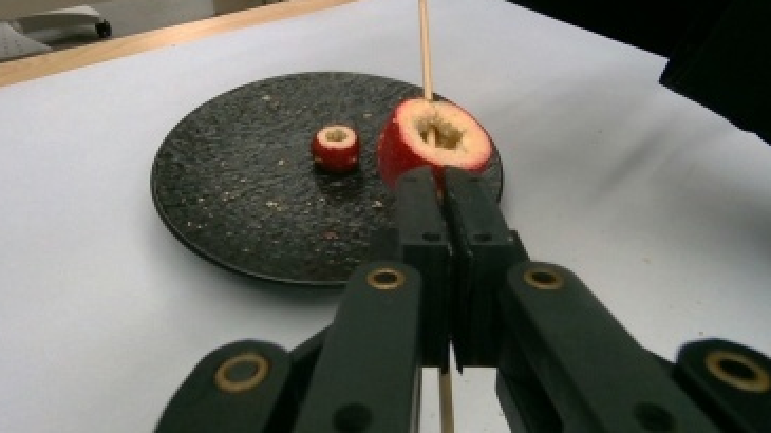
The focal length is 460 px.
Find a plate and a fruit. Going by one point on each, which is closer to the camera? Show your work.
Plate: pixel (277, 218), depth ~ 25.2 cm
Fruit: pixel (332, 144), depth ~ 27.9 cm
Depths: 25.2 < 27.9
Answer: plate
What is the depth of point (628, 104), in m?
0.406
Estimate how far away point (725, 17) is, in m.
0.222
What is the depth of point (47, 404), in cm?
18.0
